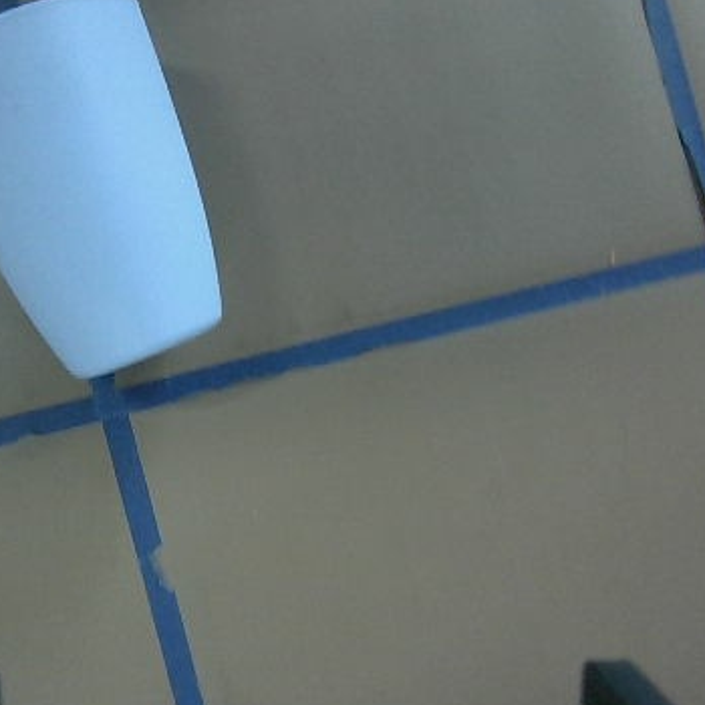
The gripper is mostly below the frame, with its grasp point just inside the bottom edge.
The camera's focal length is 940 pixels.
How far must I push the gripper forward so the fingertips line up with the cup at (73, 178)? 4.8 in
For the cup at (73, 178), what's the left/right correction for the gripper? 2.1 in left
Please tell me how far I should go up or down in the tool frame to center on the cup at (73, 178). 3.8 in up
